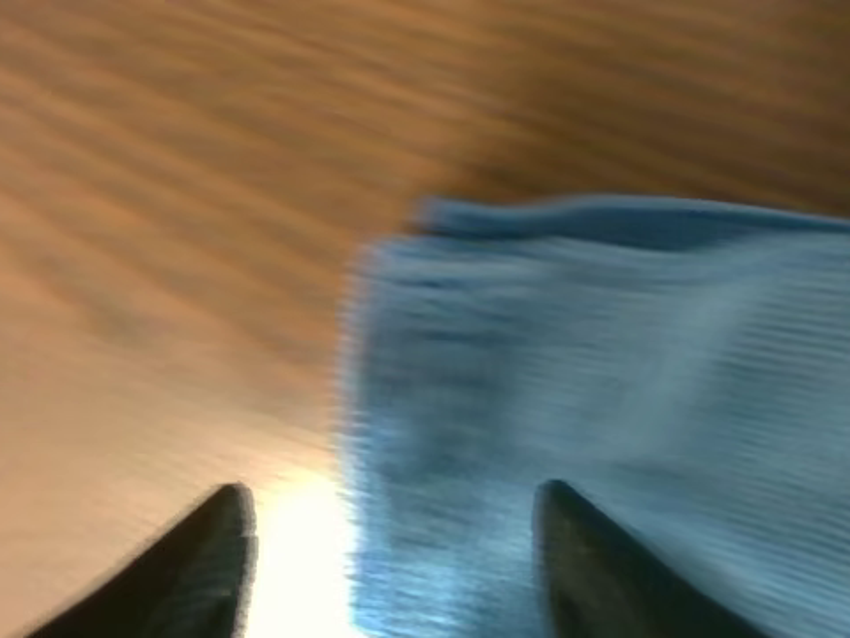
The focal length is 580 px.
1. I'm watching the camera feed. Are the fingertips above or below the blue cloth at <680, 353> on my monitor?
below
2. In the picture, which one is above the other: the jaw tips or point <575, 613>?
the jaw tips
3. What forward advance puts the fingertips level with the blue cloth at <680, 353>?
4.6 centimeters
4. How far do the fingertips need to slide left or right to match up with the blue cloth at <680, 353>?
6.8 centimeters right
